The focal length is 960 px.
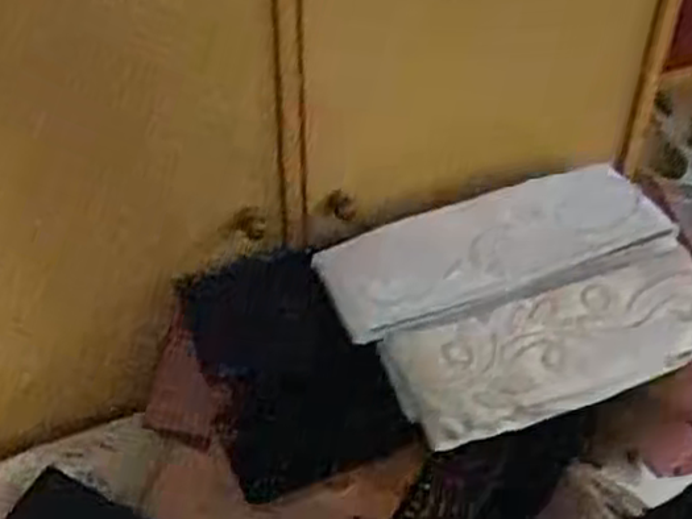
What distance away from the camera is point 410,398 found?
28.40 inches

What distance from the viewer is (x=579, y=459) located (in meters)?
0.738

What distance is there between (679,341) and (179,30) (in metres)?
0.438

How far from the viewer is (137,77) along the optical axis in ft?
2.282

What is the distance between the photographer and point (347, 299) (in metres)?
0.751

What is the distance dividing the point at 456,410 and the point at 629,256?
211 millimetres

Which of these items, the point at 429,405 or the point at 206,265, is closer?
the point at 429,405

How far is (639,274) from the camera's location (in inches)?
30.80

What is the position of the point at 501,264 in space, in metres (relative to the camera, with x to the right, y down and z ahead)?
(0.125, 0.004, 0.777)

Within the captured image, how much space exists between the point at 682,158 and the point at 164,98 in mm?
810

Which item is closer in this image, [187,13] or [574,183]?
[187,13]

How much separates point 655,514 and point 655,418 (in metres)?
0.076

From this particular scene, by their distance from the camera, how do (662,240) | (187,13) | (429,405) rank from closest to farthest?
(187,13), (429,405), (662,240)

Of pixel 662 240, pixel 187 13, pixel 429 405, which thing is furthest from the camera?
pixel 662 240

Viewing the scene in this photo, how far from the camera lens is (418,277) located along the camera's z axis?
2.508ft

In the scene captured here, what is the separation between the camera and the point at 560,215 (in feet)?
2.664

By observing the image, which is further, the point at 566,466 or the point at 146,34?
the point at 566,466

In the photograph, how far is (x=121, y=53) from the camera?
667 mm

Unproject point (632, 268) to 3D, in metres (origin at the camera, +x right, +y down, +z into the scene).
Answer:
(0.233, 0.007, 0.787)

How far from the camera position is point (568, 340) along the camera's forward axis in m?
0.739

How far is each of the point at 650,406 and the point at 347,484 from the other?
9.53 inches

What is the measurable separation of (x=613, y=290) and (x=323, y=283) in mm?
231

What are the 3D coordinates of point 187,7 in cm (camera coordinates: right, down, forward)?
(-9.7, -15.4, 58.8)
